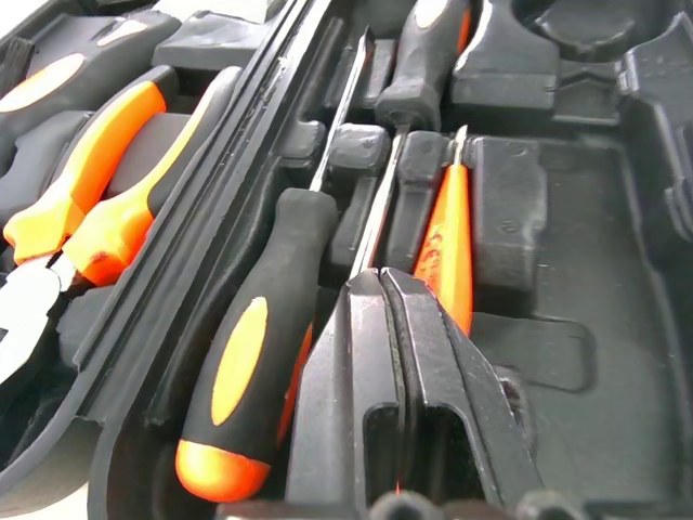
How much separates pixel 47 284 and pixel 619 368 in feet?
0.504

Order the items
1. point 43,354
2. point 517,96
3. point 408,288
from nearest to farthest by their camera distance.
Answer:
point 408,288 < point 43,354 < point 517,96

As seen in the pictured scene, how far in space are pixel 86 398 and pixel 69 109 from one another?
128mm

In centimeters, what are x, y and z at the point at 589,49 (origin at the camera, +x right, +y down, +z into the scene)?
(9.1, -8.0, 15.7)

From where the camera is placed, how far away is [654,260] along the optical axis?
118mm

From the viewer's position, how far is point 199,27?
18.9cm

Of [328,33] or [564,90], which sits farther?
[328,33]

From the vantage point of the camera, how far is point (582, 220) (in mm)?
131

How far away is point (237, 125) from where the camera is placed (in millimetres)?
139

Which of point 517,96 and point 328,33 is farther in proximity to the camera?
point 328,33

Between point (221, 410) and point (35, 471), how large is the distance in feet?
0.137

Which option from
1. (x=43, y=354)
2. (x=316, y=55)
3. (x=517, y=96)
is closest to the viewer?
(x=43, y=354)

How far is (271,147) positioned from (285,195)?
0.074 feet

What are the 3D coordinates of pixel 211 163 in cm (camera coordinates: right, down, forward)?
(-4.1, -3.1, 13.1)

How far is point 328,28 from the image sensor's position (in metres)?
0.177

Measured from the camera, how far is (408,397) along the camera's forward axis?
61 millimetres

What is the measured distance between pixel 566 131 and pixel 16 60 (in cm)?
23.7

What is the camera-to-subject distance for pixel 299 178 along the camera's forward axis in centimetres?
13.8

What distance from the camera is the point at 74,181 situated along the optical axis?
0.138 metres

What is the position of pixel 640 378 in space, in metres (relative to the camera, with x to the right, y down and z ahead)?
(0.074, 0.029, 0.105)

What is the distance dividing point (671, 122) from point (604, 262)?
46mm

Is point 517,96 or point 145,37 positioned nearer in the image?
point 517,96

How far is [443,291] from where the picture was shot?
0.099 meters
